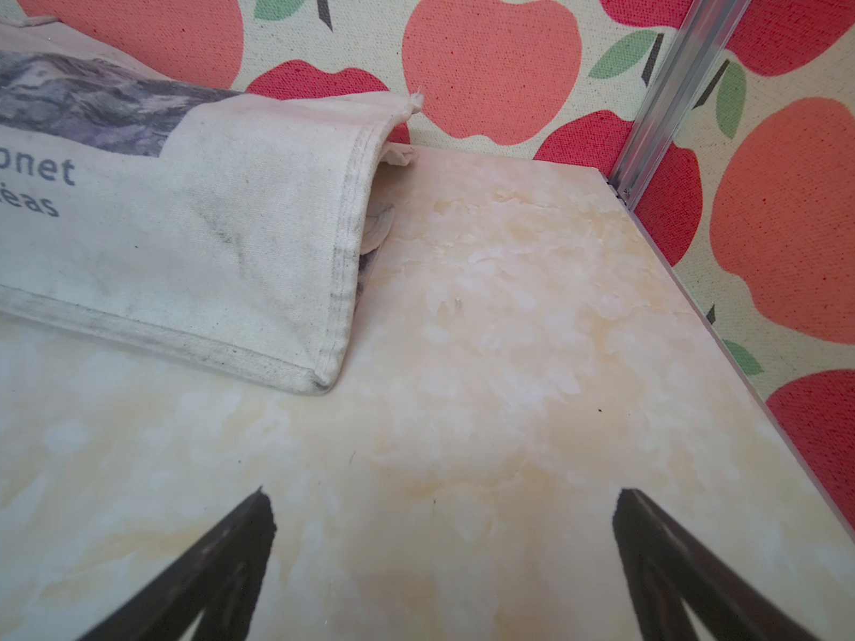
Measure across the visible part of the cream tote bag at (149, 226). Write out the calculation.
Actual span ≈ 13.6 cm
Opposite edges: (132, 344), (171, 80)
Apparent span = √((171 − 132)² + (344 − 80)²) = 267 px
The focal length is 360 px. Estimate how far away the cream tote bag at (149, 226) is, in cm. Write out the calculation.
Depth = focal length × actual span ÷ apparent span = 360 × 13.6 ÷ 267 = 18.3 cm
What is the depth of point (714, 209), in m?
0.35
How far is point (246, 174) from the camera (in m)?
0.17
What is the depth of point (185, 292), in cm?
18.2
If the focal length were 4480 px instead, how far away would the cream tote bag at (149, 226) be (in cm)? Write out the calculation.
Depth = focal length × actual span ÷ apparent span = 4480 × 13.6 ÷ 267 = 228.2 cm
